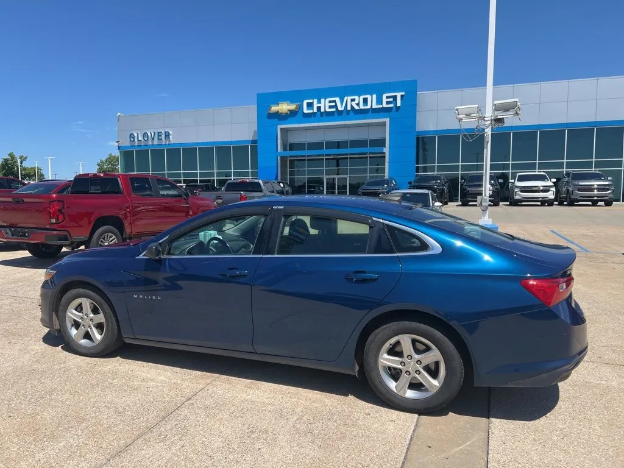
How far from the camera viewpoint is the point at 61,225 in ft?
26.3

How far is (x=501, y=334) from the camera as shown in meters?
2.96

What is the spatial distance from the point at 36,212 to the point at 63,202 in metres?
0.51

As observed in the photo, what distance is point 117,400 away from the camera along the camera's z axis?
3443mm

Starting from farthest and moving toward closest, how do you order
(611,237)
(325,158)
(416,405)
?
1. (325,158)
2. (611,237)
3. (416,405)

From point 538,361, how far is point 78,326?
158 inches

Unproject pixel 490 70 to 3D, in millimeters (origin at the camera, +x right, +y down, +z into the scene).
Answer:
(5640, -5140, 13984)

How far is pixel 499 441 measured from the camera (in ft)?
9.47

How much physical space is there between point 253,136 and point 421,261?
1356 inches

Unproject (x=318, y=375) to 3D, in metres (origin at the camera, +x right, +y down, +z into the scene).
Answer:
(0.06, 1.25, 3.91)

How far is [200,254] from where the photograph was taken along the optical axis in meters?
3.85

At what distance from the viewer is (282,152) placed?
1351 inches

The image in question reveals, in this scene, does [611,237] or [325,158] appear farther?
[325,158]

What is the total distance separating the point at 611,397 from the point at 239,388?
2.93 meters

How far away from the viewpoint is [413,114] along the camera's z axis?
31.1m

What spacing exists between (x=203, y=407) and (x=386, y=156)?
99.5 ft

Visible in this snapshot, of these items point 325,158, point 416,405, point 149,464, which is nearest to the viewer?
point 149,464

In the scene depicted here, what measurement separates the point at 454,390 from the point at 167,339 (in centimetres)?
242

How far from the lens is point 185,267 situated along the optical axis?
3.77m

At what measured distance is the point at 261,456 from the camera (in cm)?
273

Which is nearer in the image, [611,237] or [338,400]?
[338,400]

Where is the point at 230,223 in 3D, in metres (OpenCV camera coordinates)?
(-0.71, -0.09, 3.87)

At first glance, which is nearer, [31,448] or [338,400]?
[31,448]
